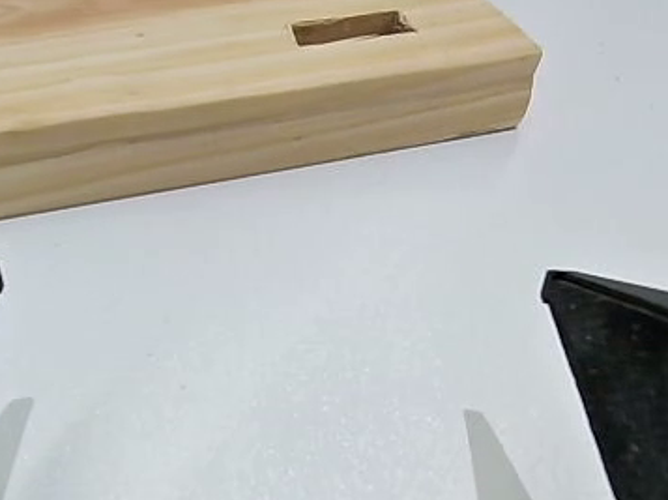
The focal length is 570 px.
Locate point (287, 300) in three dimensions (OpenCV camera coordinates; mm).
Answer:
(-11, 12, 136)

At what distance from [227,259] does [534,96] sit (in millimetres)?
125

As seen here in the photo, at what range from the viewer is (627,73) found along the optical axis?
0.215 metres

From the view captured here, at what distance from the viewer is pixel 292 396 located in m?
0.122

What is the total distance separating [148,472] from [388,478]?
4.7 centimetres

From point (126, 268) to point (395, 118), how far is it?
0.286ft

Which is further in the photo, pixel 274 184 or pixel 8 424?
pixel 274 184

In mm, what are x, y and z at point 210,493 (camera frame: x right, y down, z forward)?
(-24, 46, 107)

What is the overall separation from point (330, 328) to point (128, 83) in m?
0.082

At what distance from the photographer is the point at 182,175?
6.04 inches

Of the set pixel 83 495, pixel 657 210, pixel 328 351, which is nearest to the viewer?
pixel 83 495

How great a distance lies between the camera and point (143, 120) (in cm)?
14.0

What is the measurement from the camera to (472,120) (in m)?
0.179

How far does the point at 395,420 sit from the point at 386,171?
0.248 feet

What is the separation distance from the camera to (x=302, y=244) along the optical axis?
5.82 inches

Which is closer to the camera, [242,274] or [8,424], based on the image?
[8,424]

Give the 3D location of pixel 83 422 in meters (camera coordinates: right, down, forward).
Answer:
(-0.051, 0.035, 0.112)

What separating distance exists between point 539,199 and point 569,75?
0.226 feet

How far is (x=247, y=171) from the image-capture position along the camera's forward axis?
0.160m

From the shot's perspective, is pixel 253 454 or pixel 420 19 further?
pixel 420 19

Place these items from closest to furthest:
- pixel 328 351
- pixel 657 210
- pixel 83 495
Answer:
1. pixel 83 495
2. pixel 328 351
3. pixel 657 210

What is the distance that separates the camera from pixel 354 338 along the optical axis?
0.133 meters

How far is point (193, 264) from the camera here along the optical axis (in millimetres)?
139
